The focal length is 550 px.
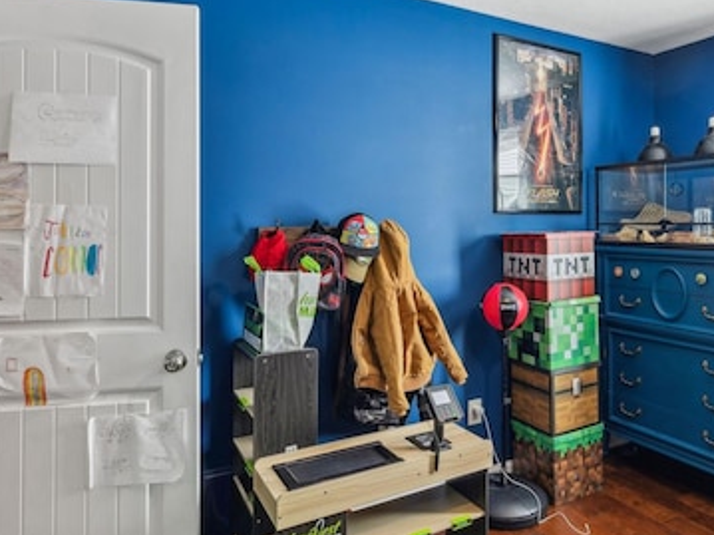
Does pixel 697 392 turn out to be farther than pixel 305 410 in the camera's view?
Yes

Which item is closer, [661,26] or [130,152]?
[130,152]

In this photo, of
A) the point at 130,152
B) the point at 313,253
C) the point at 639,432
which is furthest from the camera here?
the point at 639,432

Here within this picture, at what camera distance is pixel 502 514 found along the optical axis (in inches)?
94.3

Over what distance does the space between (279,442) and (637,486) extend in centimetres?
189

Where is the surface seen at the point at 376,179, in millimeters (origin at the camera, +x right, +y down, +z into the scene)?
(104, -401, 2505)

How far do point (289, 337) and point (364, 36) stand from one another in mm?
1381

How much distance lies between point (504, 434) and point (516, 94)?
1.78 m

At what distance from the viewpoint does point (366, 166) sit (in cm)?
248

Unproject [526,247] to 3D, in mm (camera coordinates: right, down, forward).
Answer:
(836, -100, 2617)

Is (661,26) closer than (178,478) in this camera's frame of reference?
No

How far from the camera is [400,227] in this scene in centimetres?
241

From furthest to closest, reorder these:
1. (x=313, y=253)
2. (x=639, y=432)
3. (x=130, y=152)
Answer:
1. (x=639, y=432)
2. (x=313, y=253)
3. (x=130, y=152)

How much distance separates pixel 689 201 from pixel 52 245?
2713 mm

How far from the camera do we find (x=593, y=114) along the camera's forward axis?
3034 millimetres

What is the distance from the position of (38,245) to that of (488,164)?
193 centimetres

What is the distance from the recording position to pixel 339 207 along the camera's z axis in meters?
2.44

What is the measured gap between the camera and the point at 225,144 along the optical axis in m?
2.25

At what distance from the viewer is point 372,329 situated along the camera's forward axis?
7.34 ft

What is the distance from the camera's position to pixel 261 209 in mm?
2314

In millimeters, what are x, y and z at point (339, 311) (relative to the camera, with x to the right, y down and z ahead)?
(-60, 181, 2402)

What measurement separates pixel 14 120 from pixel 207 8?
0.85m

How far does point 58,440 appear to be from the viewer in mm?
1802
